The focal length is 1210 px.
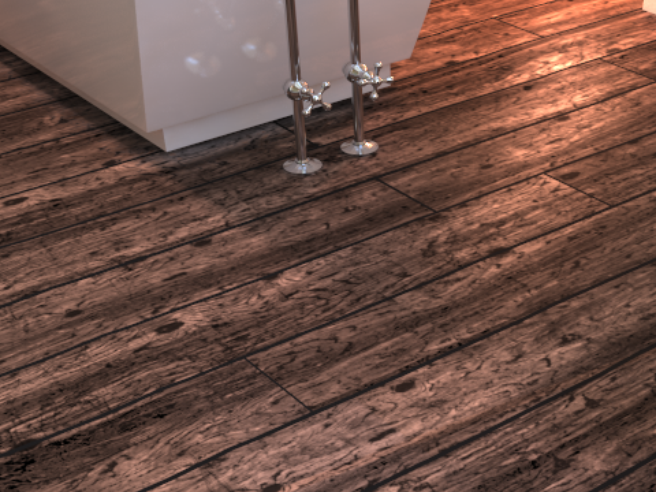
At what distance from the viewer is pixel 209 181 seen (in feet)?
8.88

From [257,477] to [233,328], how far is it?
1.37ft

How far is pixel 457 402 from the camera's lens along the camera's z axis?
1.96 meters

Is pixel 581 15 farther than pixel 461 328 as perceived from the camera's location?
Yes

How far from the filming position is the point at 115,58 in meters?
2.65

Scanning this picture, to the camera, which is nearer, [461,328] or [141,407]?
[141,407]

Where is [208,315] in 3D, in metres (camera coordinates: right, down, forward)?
(-0.22, 0.13, 2.22)

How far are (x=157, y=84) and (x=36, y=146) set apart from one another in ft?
1.43

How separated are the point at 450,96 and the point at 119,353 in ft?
4.23

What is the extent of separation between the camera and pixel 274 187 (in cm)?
266

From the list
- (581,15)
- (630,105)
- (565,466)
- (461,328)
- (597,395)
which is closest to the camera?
(565,466)

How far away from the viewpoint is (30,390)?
2.05 m

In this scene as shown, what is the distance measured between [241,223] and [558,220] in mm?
652

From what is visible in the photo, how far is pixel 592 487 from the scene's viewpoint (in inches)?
69.3

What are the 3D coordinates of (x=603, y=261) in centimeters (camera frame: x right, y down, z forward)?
(54, 3, 233)

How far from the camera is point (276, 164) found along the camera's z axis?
109 inches

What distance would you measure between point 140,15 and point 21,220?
1.61 feet

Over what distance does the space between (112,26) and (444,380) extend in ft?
3.54

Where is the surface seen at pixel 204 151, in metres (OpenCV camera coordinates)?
(-0.28, -0.21, 2.84)

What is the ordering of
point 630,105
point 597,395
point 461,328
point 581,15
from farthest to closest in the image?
point 581,15 → point 630,105 → point 461,328 → point 597,395

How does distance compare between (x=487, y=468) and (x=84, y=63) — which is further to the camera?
(x=84, y=63)

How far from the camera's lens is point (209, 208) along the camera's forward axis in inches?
102

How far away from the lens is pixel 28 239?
8.21 ft
